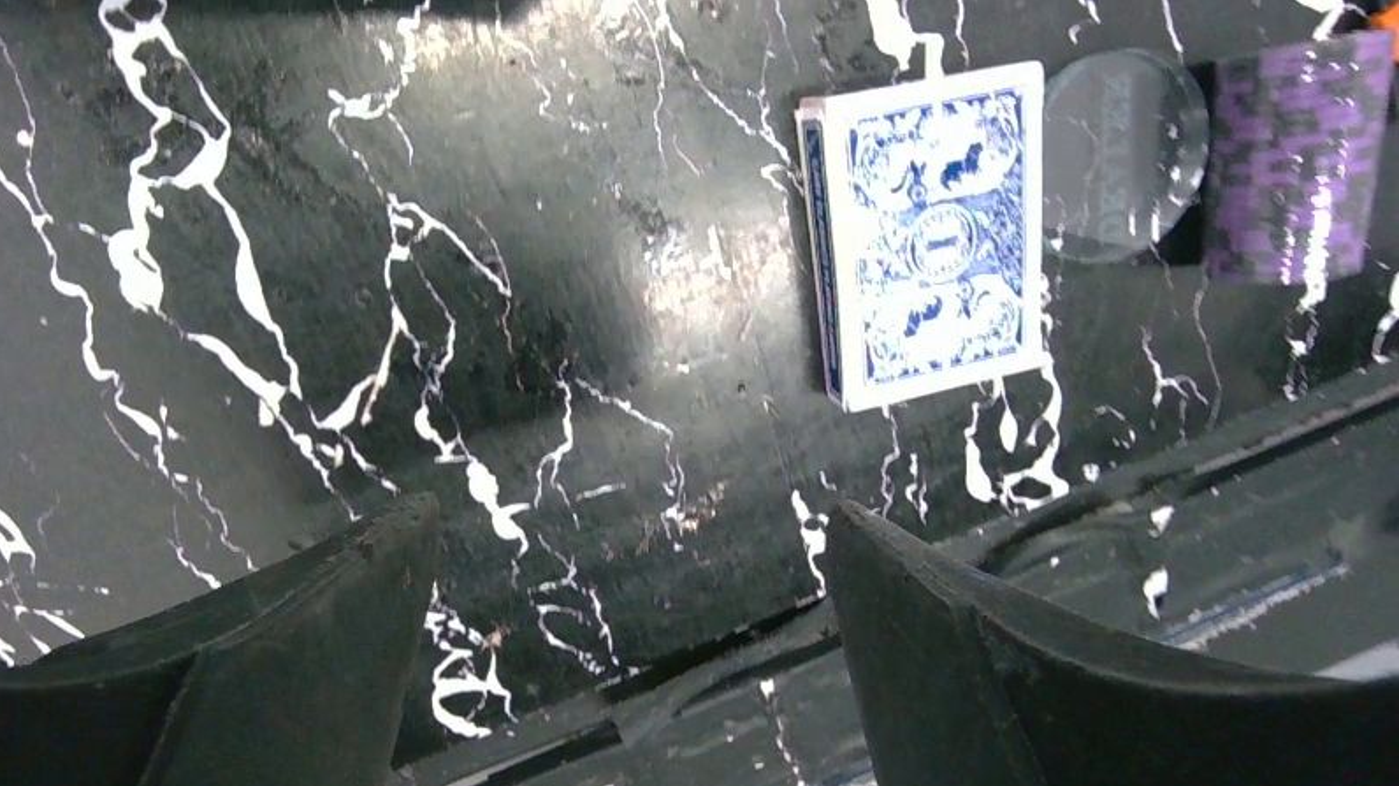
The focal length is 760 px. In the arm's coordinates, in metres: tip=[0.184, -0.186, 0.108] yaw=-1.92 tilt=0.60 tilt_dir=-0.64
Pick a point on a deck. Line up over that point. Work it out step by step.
Deck: at (928, 234)
Spot straight below the gripper: (574, 394)
Gap right in the picture ≈ 0.101 m
Gap up in the picture ≈ 0.050 m
Picture right, in the arm's axes = (cos(yaw), sin(yaw)) = (cos(-1.92), sin(-1.92)) = (-0.342, -0.940)
Picture up, in the arm's axes = (-sin(yaw), cos(yaw)) = (0.940, -0.342)
Move = gap right * picture right + gap up * picture up = 0.101 * (-0.342, -0.940) + 0.050 * (0.940, -0.342) = (0.012, -0.112) m
Goal = tip + move = (0.184, -0.186) + (0.012, -0.112) = (0.196, -0.298) m
Length of the move = sqrt(0.012^2 + (-0.112)^2) = 0.113 m
Lined up before the move (within 0.02 m)? 0.113 >= 0.02, so no
